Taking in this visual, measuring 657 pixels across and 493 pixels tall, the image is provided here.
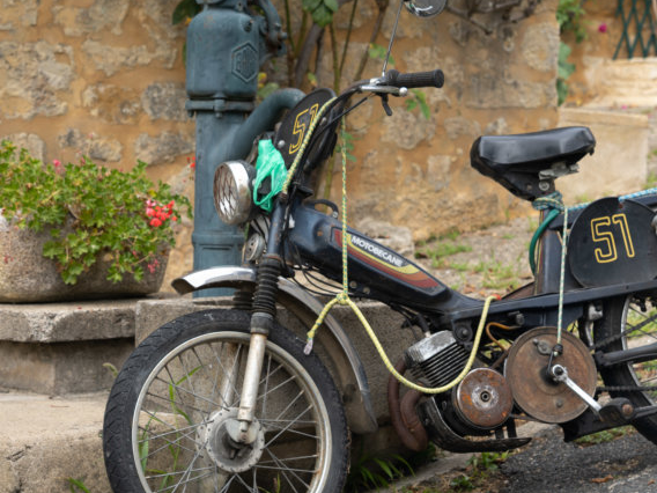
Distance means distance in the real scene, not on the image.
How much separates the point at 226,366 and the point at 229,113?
94cm

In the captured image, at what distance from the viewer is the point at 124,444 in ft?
8.51

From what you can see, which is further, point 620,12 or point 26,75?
point 620,12

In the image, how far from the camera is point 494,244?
19.9ft

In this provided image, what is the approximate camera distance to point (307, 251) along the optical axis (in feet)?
9.53

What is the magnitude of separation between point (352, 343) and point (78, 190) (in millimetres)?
1035

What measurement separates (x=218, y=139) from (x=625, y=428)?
165 centimetres

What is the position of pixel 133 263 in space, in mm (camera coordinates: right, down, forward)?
(-632, 55, 3567)

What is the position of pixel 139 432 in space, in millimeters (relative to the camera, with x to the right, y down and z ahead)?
(-483, 475, 2798)

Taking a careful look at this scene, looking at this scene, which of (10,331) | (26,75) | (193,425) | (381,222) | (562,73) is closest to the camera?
(193,425)

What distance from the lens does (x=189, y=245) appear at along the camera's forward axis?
5229 mm

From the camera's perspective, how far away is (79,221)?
11.5 ft

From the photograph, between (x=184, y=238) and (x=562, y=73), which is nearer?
(x=184, y=238)

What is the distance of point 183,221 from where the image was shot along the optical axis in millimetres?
5162

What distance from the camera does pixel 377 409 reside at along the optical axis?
334cm

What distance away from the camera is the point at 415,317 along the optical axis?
311cm

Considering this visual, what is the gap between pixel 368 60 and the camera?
5847 millimetres

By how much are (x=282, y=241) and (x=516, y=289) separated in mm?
763

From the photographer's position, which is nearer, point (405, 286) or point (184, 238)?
point (405, 286)

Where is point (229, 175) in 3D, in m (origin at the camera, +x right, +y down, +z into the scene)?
(-0.26, -0.19, 2.88)

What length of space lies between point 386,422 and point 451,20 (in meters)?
3.39

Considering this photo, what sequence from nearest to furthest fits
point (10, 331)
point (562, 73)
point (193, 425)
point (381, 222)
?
point (193, 425), point (10, 331), point (381, 222), point (562, 73)

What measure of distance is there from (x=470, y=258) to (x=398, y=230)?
0.41m
